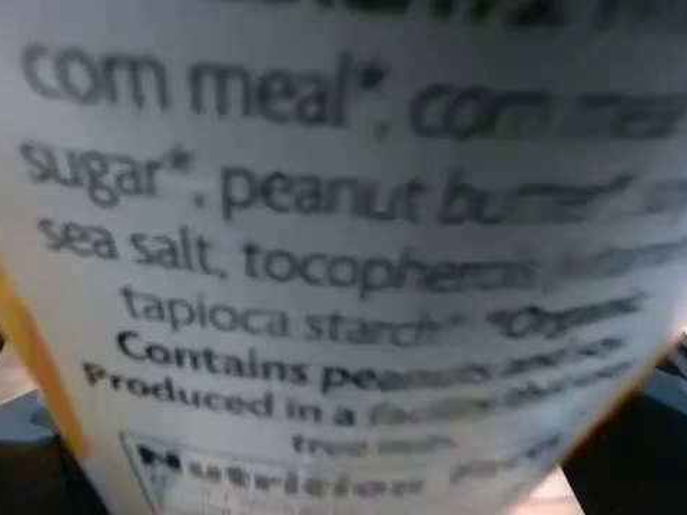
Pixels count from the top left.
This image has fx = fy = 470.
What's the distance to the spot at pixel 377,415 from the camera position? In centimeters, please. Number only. 5
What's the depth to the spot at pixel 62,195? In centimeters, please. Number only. 4
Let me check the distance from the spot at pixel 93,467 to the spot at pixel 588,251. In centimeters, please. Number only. 7
